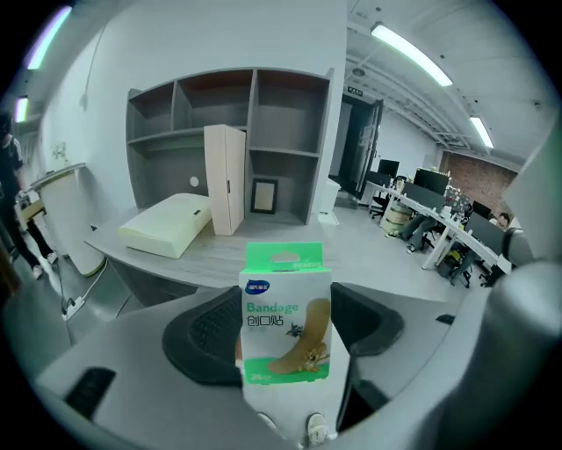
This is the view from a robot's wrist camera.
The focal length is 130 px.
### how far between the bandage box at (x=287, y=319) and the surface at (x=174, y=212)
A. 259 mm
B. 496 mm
B

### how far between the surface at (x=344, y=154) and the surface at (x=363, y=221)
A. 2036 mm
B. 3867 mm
A

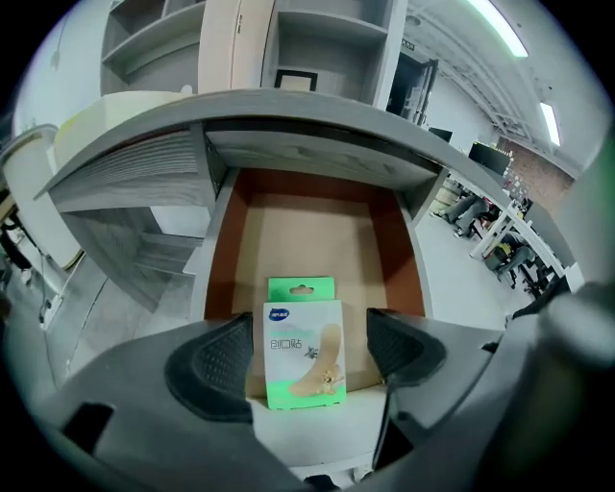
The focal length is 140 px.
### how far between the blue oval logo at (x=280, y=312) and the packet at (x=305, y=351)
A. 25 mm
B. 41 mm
B

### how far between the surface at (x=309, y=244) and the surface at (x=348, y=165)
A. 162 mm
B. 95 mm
B

